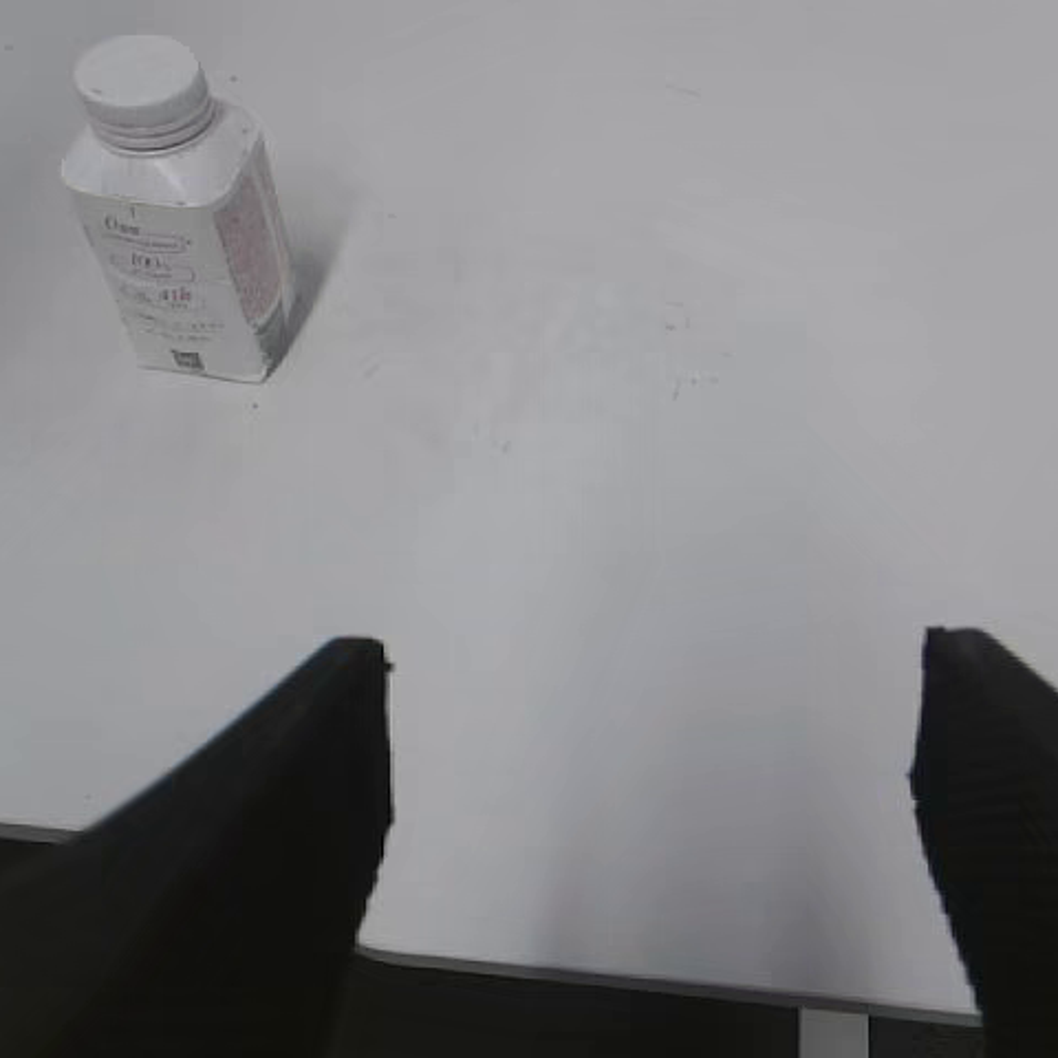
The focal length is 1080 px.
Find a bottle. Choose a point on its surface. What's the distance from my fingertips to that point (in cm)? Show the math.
Where the fingertips would meet: at (660, 715), depth ≈ 12.1 cm
Bottle: at (184, 256), depth ≈ 38.8 cm
Forward = object depth - fingertip depth = 38.8 - 12.1 = 26.7 cm
Right of the fingertips ≈ -17.2 cm
Down from the fingertips ≈ -10.8 cm
Total distance = sqrt(forward^2 + right^2 + down^2) = sqrt(26.7^2 + (-17.2)^2 + (-10.8)^2) = 33.5 cm
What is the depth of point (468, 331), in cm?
47.3
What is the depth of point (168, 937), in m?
0.07
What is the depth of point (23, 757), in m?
0.35
